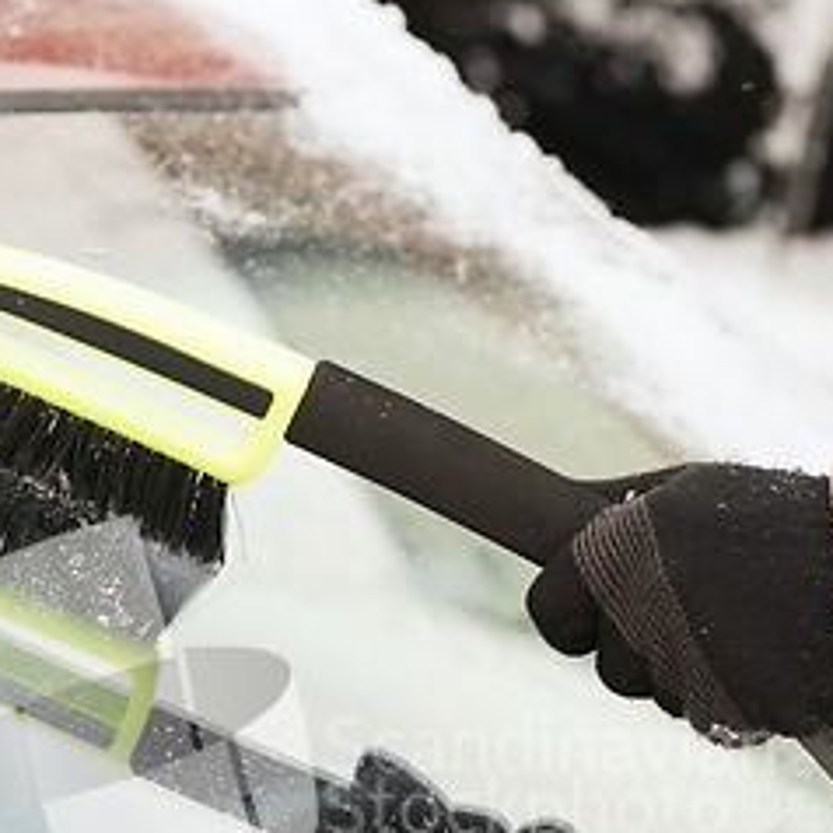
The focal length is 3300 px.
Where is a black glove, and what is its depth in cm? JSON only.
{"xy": [712, 600], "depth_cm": 92.3}
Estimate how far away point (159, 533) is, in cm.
98.0
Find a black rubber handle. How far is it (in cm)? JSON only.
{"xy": [442, 463], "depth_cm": 93.1}
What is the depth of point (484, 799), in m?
0.94
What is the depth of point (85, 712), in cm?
92.0
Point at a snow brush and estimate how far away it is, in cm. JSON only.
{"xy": [145, 435], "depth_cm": 96.9}
